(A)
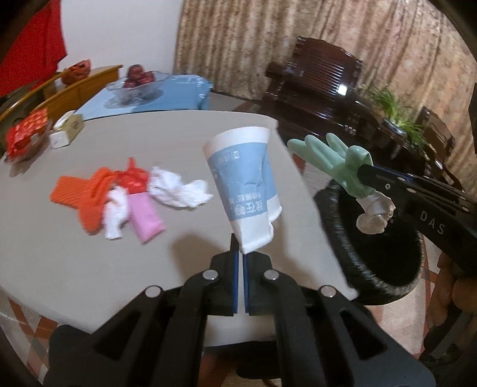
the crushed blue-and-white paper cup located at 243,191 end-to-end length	6.9 centimetres
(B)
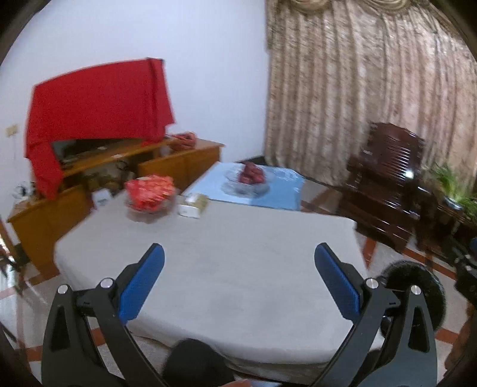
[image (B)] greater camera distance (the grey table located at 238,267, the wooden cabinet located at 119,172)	the wooden cabinet
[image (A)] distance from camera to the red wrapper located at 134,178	28.1 centimetres
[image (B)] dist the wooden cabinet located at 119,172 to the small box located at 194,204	115.4 centimetres
